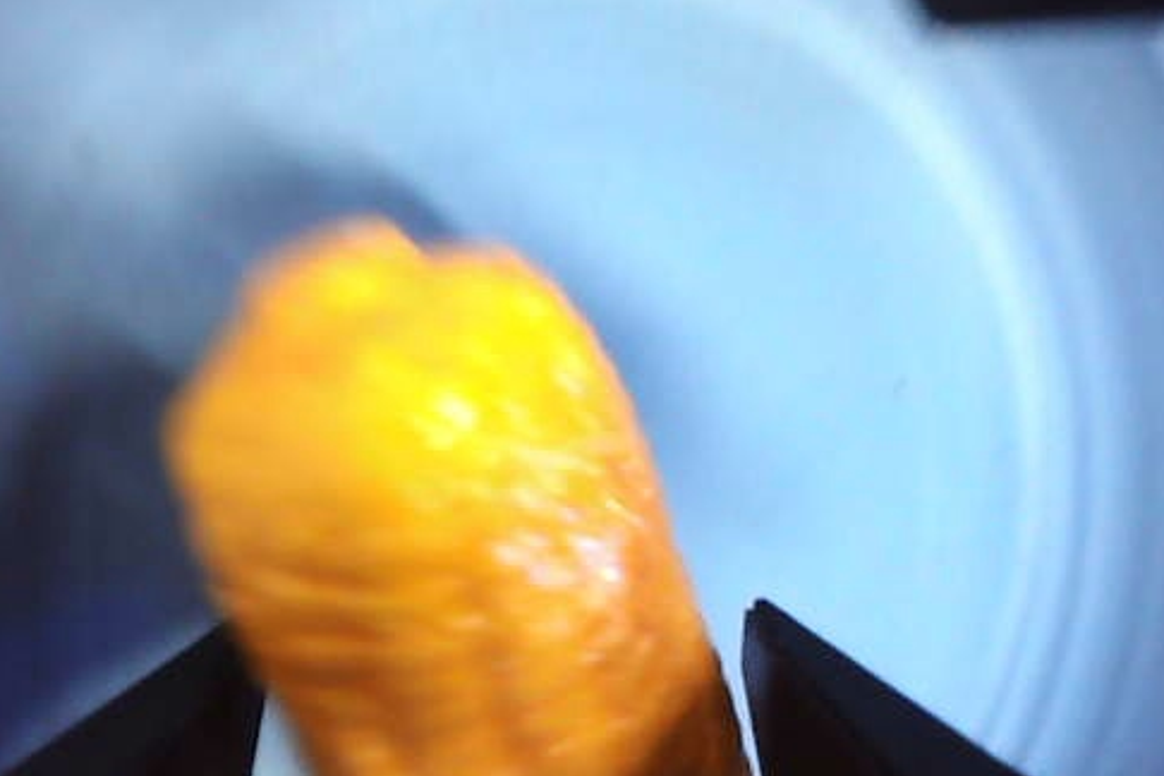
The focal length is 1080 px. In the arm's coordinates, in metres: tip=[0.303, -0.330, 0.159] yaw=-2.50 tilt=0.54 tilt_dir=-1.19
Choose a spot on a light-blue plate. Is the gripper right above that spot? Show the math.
Light-blue plate: pixel (923, 326)
Spot straight below the gripper: (517, 636)
Offset right in the image ~ 0.084 m
Offset up in the image ~ 0.050 m
Image right, in the arm's axes = (cos(yaw), sin(yaw)) = (cos(-2.50), sin(-2.50)) = (-0.801, -0.598)
Image up, in the arm's axes = (-sin(yaw), cos(yaw)) = (0.598, -0.801)
Move = offset right * image right + offset up * image up = 0.084 * (-0.801, -0.598) + 0.050 * (0.598, -0.801) = (-0.037, -0.090) m
New position = tip + move = (0.303, -0.330) + (-0.037, -0.090) = (0.266, -0.420) m
Length of the move = sqrt((-0.037)**2 + (-0.090)**2) = 0.097 m
Lined up (within 0.02 m)? 0.097 >= 0.02, so no
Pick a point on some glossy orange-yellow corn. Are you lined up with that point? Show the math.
Glossy orange-yellow corn: pixel (441, 566)
Spot straight below the gripper: (517, 636)
Offset right in the image ~ -0.011 m
Offset up in the image ~ 0.008 m
Image right, in the arm's axes = (cos(yaw), sin(yaw)) = (cos(-2.50), sin(-2.50)) = (-0.801, -0.598)
Image up, in the arm's axes = (-sin(yaw), cos(yaw)) = (0.598, -0.801)
Move = offset right * image right + offset up * image up = -0.011 * (-0.801, -0.598) + 0.008 * (0.598, -0.801) = (0.014, 0.000) m
New position = tip + move = (0.303, -0.330) + (0.014, 0.000) = (0.317, -0.330) m
Length of the move = sqrt(0.014**2 + 0.000**2) = 0.014 m
Lined up (within 0.02 m)? 0.014 < 0.02, so yes
